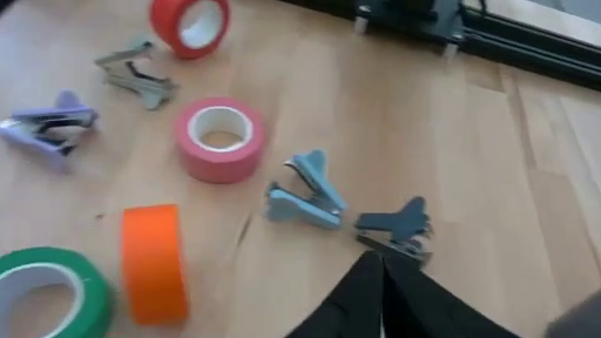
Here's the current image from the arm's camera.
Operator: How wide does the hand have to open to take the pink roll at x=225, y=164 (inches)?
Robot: 2.3 inches.
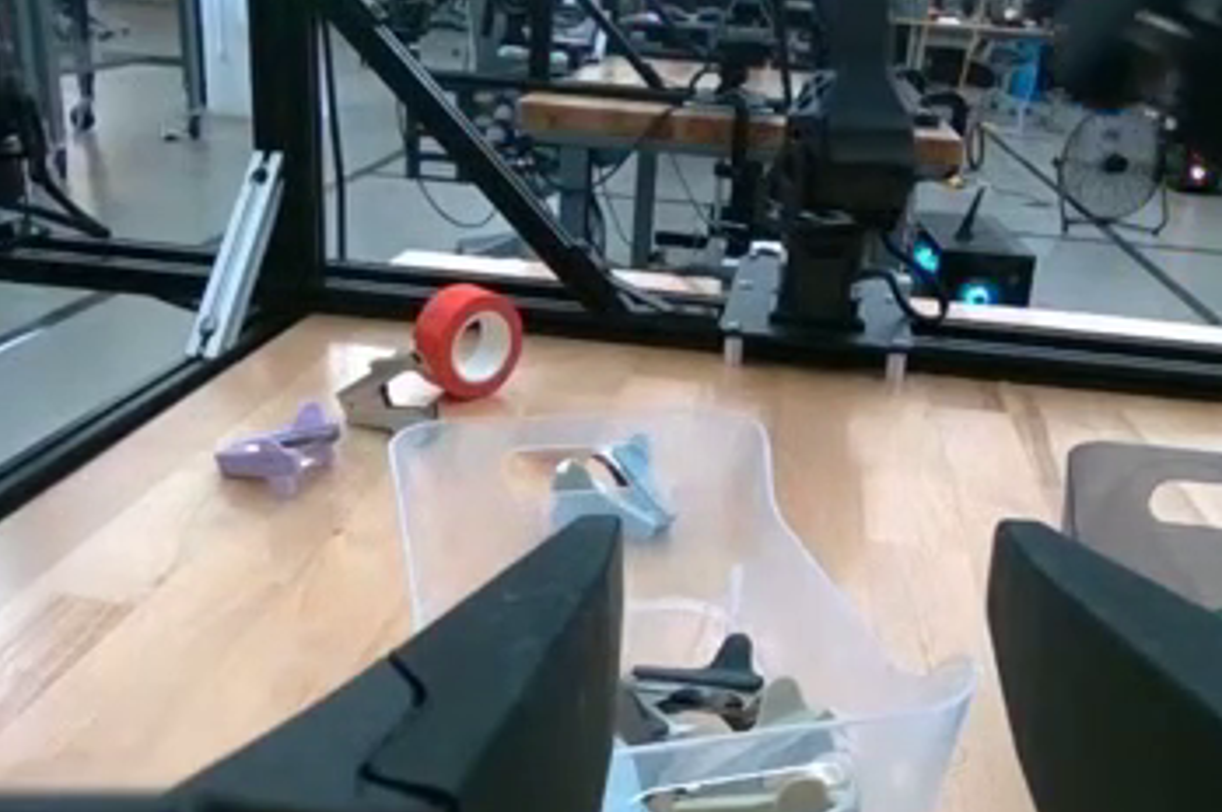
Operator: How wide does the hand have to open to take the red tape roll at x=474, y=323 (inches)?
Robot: 2.5 inches.
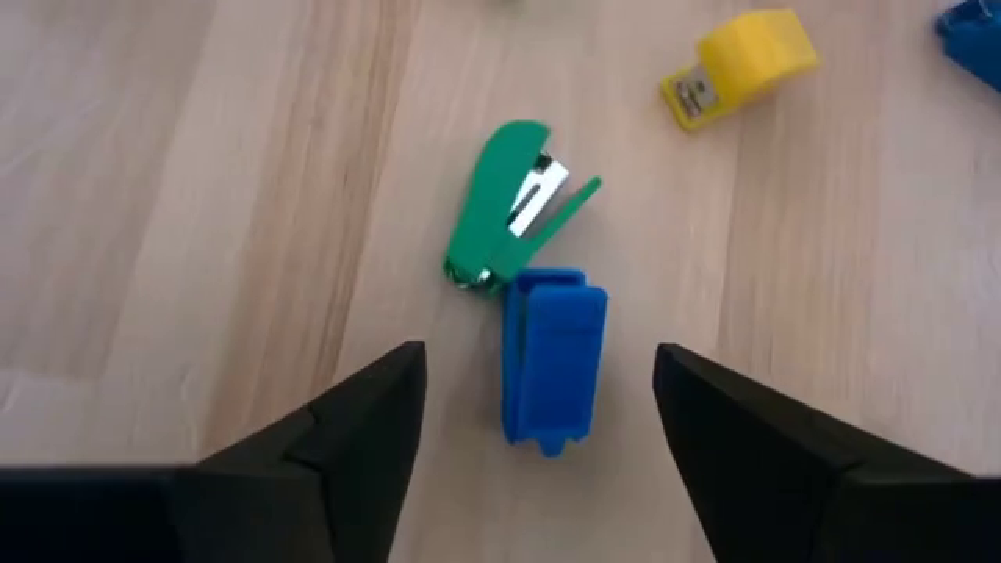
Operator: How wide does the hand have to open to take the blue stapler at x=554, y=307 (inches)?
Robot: 0.8 inches.
